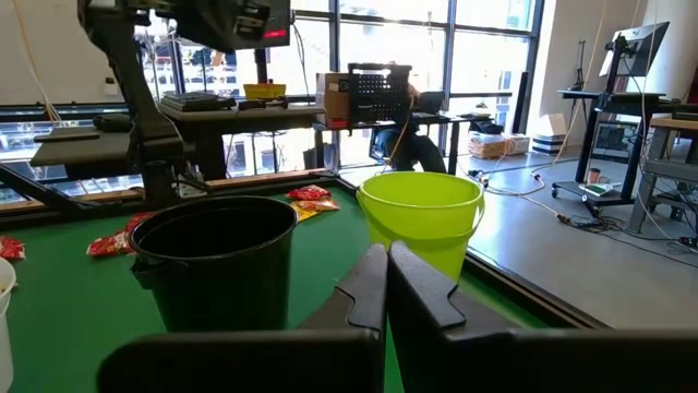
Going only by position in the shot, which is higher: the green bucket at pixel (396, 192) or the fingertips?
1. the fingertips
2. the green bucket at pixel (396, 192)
2.
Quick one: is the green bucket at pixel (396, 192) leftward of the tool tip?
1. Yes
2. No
2.
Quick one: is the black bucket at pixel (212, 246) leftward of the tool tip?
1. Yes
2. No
1.
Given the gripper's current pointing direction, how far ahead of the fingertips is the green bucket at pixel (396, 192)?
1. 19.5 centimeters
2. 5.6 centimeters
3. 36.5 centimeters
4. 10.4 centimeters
3.
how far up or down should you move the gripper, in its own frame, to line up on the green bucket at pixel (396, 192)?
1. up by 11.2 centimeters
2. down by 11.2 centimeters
2.
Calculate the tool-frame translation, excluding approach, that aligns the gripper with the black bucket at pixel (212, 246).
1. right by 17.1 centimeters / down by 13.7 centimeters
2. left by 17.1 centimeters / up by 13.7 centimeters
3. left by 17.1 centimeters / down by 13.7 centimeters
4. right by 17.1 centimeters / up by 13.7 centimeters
3.
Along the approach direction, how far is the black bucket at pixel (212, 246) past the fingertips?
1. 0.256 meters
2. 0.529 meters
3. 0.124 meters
1.
